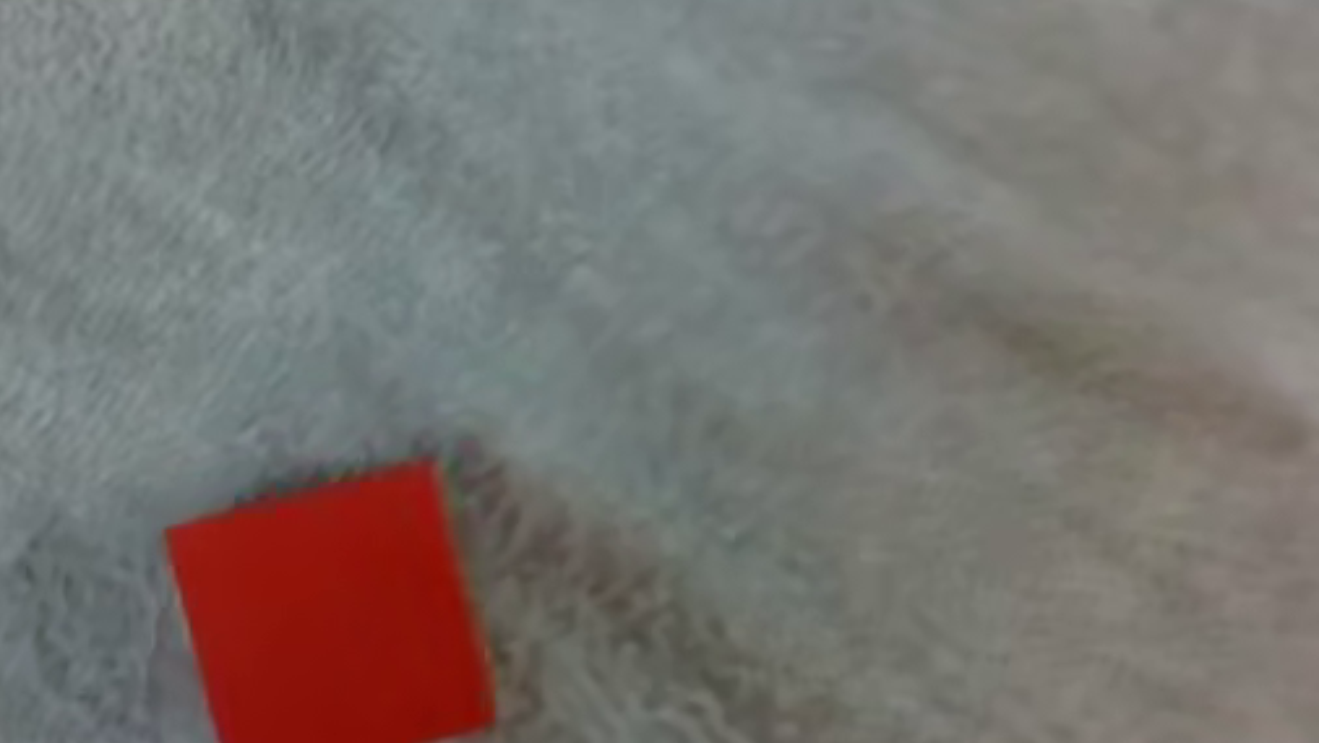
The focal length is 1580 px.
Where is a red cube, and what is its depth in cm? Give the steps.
Position in the image: (324, 598)
Edge pixels: (199, 660), (462, 592)
Span in the image = √((462 - 199)² + (660 - 592)²) = 272 px
Actual span ≈ 3.7 cm
Depth = focal length · actual span / span in the image = 1580 · 3.7 / 272 = 21.5 cm
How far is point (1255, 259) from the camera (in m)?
0.26
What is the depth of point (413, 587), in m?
0.22
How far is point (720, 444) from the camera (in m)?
0.26
